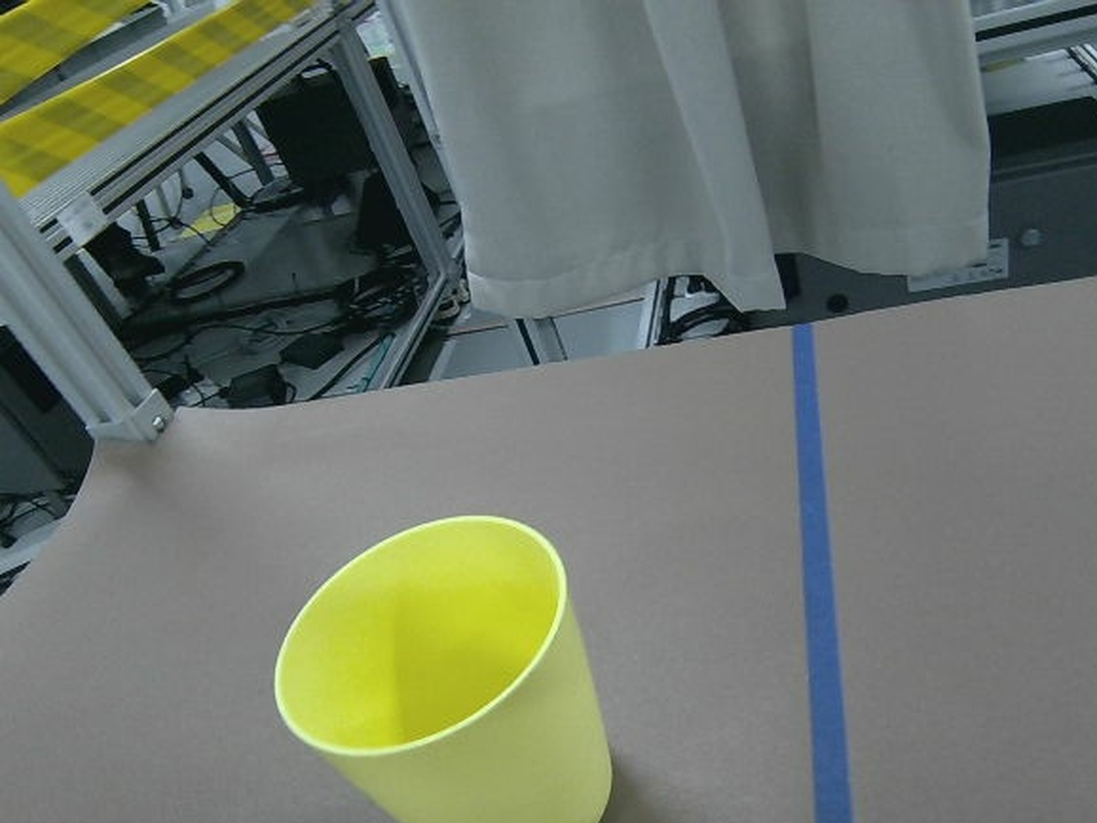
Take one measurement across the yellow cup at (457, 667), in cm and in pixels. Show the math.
Real size ≈ 10.2 cm
Endpoints: (341, 569), (607, 795)
Apparent size = sqrt((607 - 341)^2 + (795 - 569)^2) = 349 px
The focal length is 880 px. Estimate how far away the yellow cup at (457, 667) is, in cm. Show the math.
Depth = focal length * real size / apparent size = 880 * 10.2 / 349 = 25.7 cm
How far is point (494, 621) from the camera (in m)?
0.275
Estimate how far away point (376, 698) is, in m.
0.263
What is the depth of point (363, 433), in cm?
49.0
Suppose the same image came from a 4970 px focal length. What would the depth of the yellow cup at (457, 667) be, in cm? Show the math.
Depth = focal length * real size / apparent size = 4970 * 10.2 / 349 = 145.3 cm
